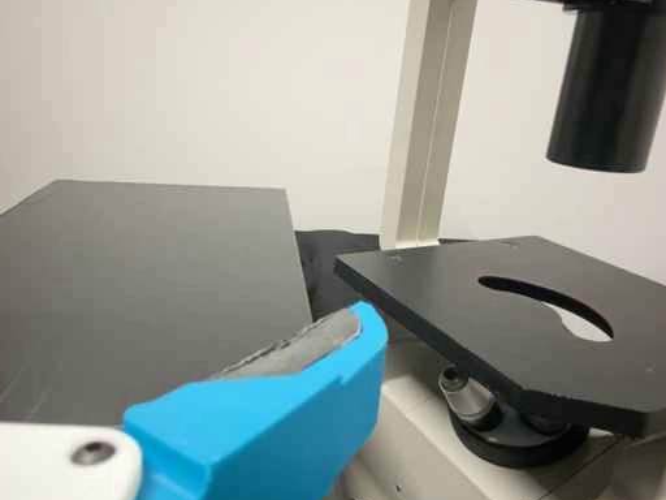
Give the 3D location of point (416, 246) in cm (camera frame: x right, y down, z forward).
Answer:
(5.9, -0.2, 40.2)

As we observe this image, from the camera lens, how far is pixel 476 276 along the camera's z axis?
1.168 ft

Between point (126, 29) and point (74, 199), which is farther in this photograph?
point (126, 29)

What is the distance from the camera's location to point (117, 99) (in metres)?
1.031

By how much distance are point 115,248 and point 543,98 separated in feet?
2.996

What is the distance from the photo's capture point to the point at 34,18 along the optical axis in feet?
3.195

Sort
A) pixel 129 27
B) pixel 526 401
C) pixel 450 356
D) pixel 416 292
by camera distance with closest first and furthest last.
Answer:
pixel 526 401
pixel 450 356
pixel 416 292
pixel 129 27

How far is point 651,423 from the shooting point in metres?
0.228

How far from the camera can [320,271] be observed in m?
0.917

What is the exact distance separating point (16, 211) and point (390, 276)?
0.354 meters

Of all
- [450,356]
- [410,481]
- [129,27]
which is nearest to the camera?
[450,356]

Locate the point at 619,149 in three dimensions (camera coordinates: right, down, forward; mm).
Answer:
(134, -48, 276)

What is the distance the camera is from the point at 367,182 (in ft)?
3.728

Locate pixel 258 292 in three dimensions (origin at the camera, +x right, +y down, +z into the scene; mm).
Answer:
(-49, 27, 364)

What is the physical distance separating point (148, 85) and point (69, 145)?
0.193 m

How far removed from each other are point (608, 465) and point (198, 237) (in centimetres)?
32.0

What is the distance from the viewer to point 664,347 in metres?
0.285

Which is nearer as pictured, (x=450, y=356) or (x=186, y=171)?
(x=450, y=356)

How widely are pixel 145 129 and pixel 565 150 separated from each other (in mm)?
916

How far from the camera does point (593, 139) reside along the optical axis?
0.914 feet

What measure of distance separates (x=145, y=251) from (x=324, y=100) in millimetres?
720

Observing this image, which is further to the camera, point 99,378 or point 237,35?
point 237,35

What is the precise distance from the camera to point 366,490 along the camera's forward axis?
41.7cm
